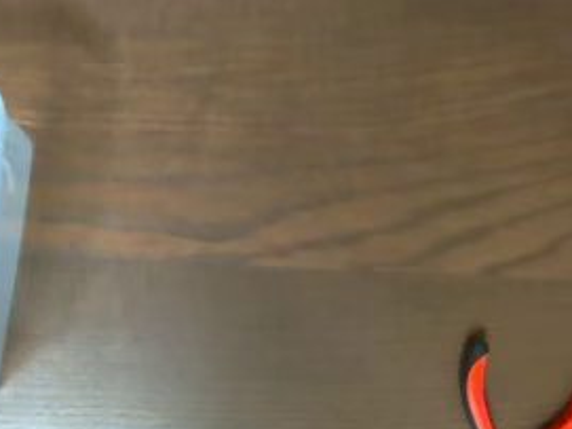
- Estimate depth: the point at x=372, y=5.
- The depth is 17.1 in.
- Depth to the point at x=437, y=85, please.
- Depth: 17.1 in.
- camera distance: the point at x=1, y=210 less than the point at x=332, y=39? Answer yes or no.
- Yes.
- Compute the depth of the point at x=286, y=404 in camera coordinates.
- Around 16.1 in.
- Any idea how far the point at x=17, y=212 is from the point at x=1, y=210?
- Somewhere around 1.2 in.
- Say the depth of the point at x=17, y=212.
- Roughly 15.0 in from the viewpoint.
